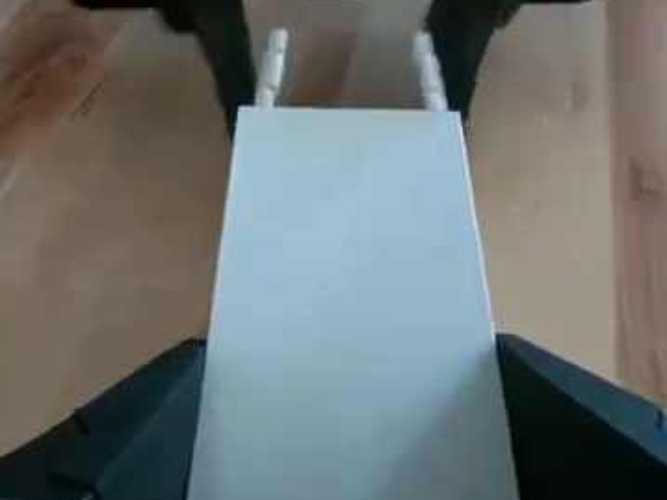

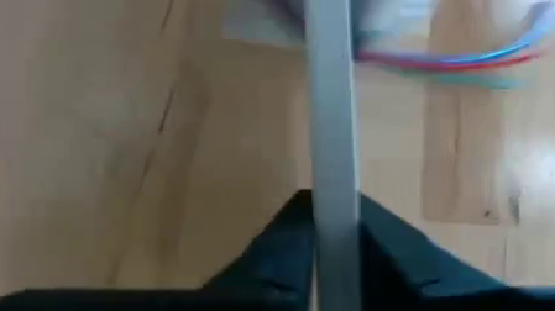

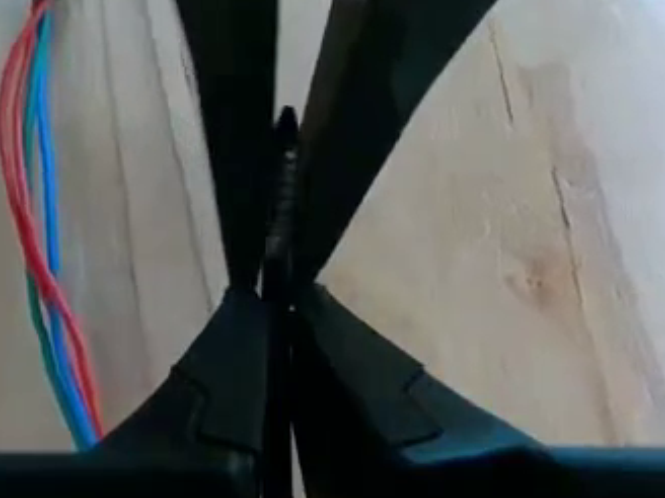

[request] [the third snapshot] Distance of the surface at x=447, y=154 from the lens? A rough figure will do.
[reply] 7 inches
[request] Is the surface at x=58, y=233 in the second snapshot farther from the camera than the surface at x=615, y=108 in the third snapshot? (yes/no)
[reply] no
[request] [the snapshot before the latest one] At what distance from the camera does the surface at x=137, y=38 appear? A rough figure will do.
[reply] 5 inches
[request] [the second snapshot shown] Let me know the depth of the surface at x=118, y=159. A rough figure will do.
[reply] 5 inches
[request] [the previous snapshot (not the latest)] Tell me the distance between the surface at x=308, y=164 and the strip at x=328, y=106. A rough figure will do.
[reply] 2 inches
